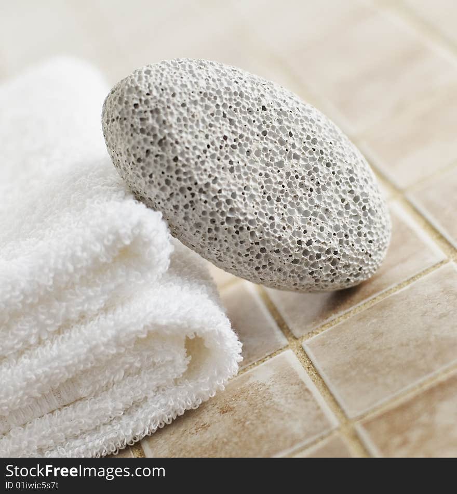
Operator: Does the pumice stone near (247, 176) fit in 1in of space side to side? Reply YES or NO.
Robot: NO
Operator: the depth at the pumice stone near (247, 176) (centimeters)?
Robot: Around 26cm.
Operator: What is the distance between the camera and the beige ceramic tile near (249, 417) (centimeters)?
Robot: Close to 27cm.
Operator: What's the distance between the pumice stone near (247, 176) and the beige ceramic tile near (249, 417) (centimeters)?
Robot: Roughly 7cm in a straight line.
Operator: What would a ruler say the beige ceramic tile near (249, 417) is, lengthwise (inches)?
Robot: It's 2in long.
